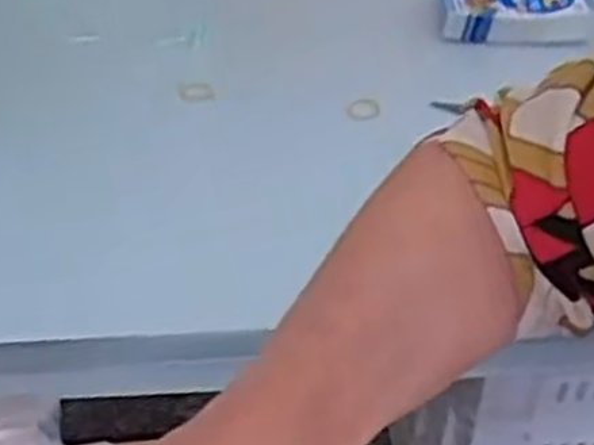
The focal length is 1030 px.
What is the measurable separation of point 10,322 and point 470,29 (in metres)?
0.709

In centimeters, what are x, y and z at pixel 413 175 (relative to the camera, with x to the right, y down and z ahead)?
(4.2, -1.7, 37.7)

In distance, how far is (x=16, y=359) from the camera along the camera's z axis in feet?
1.919

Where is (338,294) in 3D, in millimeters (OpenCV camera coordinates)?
(13, 22, 324)

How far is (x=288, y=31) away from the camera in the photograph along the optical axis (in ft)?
4.882

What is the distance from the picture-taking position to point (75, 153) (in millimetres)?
1214

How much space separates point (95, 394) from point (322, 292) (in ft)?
1.036

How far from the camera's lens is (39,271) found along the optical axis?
1.312 m

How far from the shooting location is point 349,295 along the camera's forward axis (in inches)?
12.71

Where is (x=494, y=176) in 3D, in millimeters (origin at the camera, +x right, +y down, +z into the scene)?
(70, -16, 375)

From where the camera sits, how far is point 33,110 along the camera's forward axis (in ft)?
3.740

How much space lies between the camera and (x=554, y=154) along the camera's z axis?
14.01 inches

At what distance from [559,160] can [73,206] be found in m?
0.997

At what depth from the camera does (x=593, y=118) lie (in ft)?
1.139

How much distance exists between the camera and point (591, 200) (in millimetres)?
346

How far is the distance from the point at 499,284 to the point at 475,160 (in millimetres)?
46
